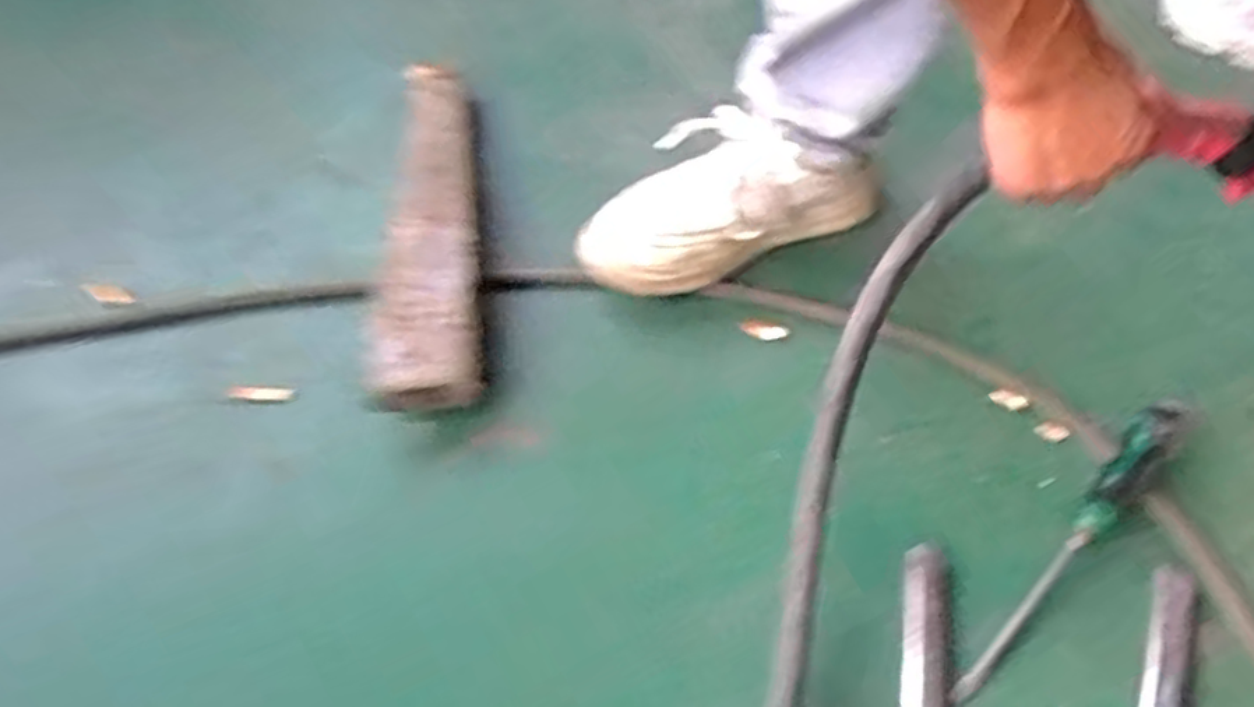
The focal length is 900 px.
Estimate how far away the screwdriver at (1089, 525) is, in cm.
58.9
